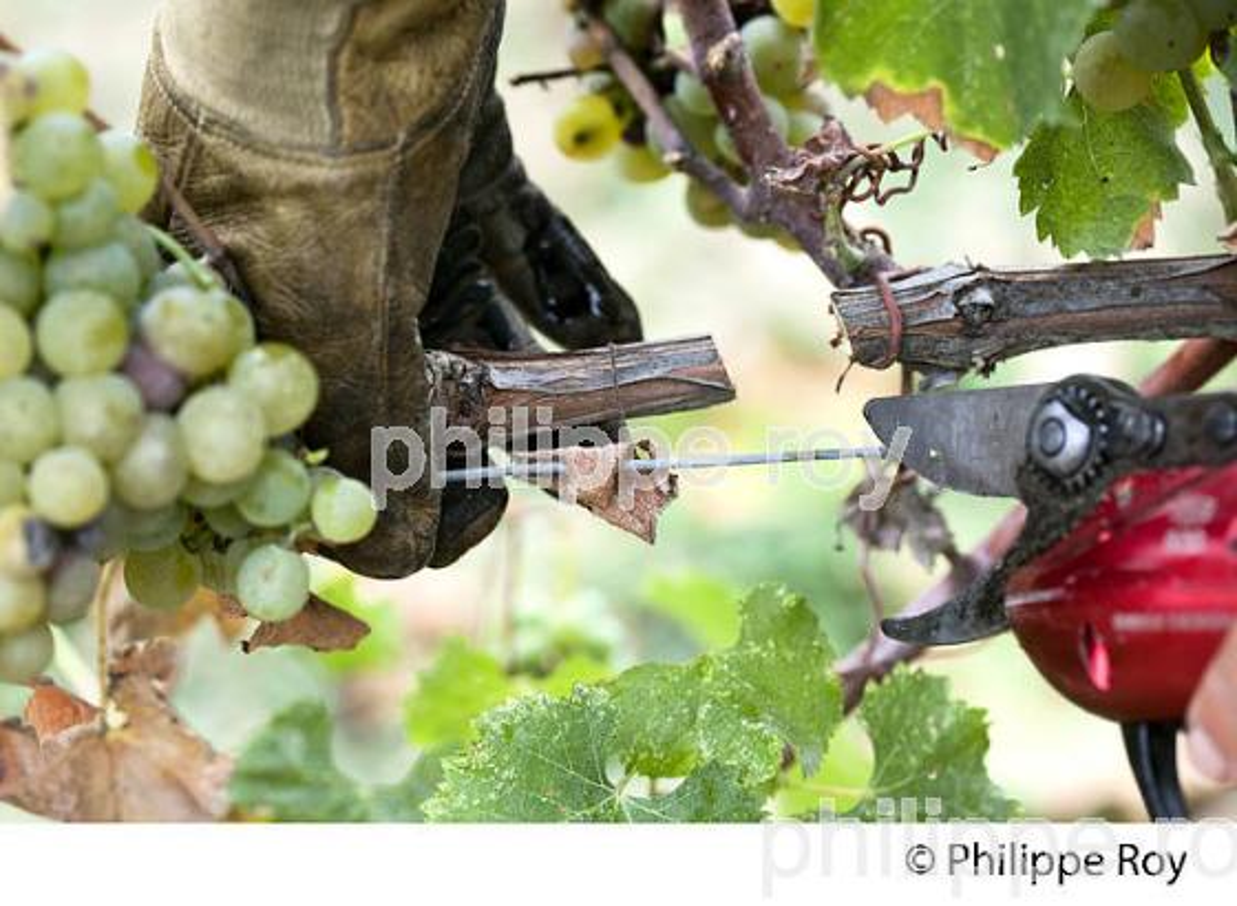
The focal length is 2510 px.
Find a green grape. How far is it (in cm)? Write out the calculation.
Pixel: (221, 434)
Edge pixels: (208, 387), (235, 480)
Size in pixels = sqrt((235 - 208)^2 + (480 - 387)^2) = 97 px
Actual size ≈ 1.8 cm
Distance = focal length * actual size / size in pixels = 2510 * 1.8 / 97 = 46.6 cm
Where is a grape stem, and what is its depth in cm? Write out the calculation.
Pixel: (665, 124)
Edge pixels: (590, 23), (745, 219)
Size in pixels = sqrt((745 - 590)^2 + (219 - 23)^2) = 250 px
Actual size ≈ 7.4 cm
Distance = focal length * actual size / size in pixels = 2510 * 7.4 / 250 = 74.3 cm
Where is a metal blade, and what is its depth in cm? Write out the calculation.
Pixel: (961, 436)
Edge pixels: (869, 423), (1026, 443)
Size in pixels = sqrt((1026 - 869)^2 + (443 - 423)^2) = 158 px
Actual size ≈ 3.4 cm
Distance = focal length * actual size / size in pixels = 2510 * 3.4 / 158 = 54.0 cm
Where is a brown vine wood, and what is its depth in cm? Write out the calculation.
Pixel: (586, 383)
Edge pixels: (445, 387), (727, 376)
Size in pixels = sqrt((727 - 445)^2 + (387 - 376)^2) = 282 px
Actual size ≈ 6.8 cm
Distance = focal length * actual size / size in pixels = 2510 * 6.8 / 282 = 60.5 cm
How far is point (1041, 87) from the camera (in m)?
0.52
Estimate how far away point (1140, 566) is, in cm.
49.2
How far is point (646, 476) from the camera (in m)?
0.58
